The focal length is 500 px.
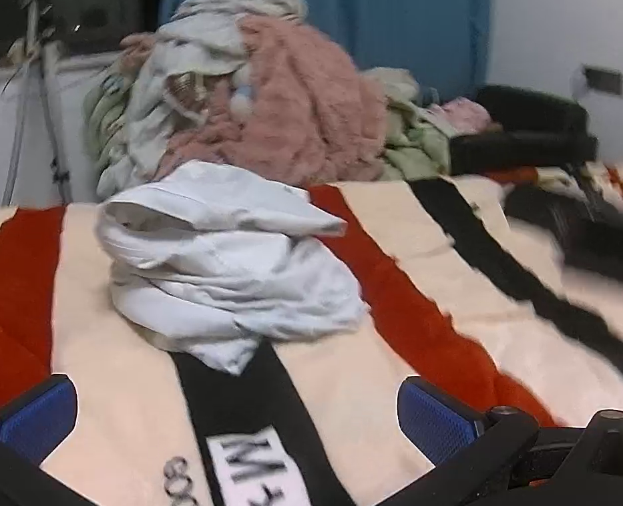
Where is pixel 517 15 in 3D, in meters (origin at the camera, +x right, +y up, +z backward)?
(0.901, 0.980, -1.794)

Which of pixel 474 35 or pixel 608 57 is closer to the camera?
pixel 608 57

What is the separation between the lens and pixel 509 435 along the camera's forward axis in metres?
0.087

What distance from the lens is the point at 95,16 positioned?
1.506m

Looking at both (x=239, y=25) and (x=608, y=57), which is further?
(x=608, y=57)

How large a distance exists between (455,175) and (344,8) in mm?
817

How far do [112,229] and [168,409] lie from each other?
0.161 m

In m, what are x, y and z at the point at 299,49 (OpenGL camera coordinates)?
(-0.019, 0.520, -1.199)

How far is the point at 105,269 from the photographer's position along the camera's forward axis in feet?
1.702

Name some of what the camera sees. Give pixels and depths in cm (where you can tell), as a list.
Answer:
- striped bed [114, 384]: 35.4 cm
- white garment [228, 264]

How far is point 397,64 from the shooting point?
1.848m

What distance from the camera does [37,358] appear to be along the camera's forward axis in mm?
363

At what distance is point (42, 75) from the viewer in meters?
1.169

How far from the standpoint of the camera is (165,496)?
263 mm

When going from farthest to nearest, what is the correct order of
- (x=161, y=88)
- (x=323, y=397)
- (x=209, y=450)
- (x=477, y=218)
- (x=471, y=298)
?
1. (x=161, y=88)
2. (x=477, y=218)
3. (x=471, y=298)
4. (x=323, y=397)
5. (x=209, y=450)

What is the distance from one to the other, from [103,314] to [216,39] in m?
0.953

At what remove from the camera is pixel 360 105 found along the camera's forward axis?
129.5cm

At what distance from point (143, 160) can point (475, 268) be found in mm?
913
